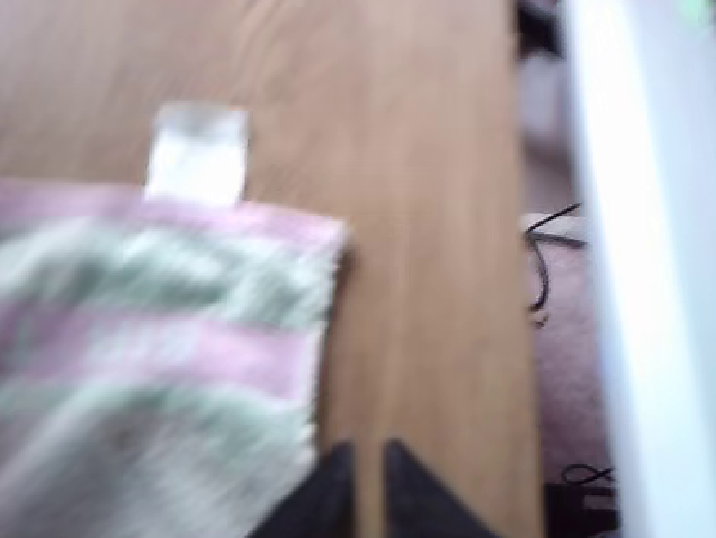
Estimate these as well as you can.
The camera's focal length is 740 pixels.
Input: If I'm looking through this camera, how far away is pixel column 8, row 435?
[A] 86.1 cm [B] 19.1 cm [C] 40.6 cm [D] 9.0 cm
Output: [B]
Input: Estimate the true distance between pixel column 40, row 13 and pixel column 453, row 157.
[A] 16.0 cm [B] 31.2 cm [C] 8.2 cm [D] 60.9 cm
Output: [A]
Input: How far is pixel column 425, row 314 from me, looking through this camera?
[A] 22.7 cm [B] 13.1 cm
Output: [A]
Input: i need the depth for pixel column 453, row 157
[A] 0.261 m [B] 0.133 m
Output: [A]
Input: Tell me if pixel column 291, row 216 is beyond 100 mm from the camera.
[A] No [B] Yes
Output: [B]
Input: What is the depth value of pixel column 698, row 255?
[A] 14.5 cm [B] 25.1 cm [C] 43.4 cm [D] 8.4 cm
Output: [B]
